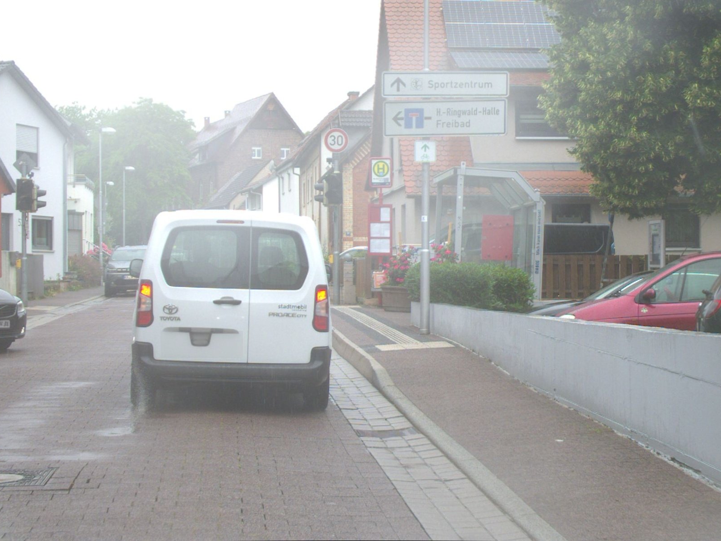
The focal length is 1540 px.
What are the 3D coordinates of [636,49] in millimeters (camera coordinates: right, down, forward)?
(4437, -3528, 24880)

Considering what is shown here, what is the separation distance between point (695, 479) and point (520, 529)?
169 centimetres

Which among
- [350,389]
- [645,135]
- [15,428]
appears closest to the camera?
[15,428]

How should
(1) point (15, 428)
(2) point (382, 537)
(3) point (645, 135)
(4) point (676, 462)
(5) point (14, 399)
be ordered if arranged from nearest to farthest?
(2) point (382, 537) → (4) point (676, 462) → (1) point (15, 428) → (5) point (14, 399) → (3) point (645, 135)

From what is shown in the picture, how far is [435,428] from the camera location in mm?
12518

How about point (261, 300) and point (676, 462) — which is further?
point (261, 300)

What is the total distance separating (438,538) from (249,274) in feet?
17.8

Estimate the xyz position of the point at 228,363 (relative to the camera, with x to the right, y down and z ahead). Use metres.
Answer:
(-1.11, 0.78, 13.03)

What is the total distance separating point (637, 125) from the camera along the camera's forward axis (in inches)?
972

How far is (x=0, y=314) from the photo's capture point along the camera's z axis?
2061 cm

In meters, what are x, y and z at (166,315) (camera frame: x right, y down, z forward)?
(-1.64, 0.38, 13.04)

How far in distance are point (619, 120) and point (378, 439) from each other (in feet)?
46.0

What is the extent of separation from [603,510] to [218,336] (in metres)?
5.11

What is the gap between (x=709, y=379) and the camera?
922 cm

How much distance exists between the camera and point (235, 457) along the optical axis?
10666 mm

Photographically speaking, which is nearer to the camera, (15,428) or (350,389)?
(15,428)

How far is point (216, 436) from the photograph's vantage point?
1260 centimetres

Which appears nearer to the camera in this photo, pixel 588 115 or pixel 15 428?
pixel 15 428

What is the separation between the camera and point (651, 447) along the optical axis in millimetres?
10579

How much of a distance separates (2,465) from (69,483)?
3.09 feet

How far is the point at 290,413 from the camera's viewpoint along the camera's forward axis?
13617mm

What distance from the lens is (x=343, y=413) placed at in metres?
13.6

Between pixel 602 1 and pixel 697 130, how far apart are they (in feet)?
12.1
